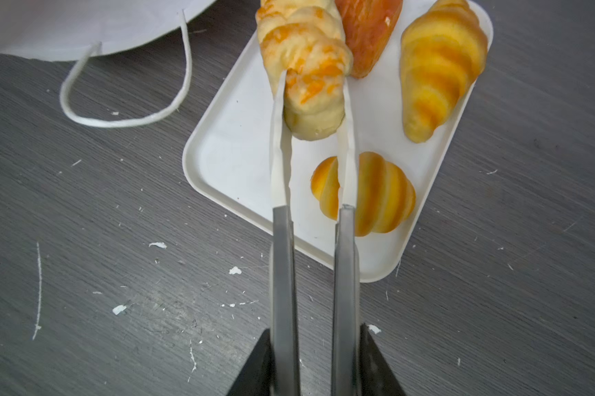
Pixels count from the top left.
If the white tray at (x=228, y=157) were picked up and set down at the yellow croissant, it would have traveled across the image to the right.
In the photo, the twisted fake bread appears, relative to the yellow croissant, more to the left.
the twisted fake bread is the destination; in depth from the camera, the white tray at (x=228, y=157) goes closer
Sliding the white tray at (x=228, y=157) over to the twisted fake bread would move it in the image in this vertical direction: up.
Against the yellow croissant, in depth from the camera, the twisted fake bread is closer.
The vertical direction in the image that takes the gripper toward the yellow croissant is up.
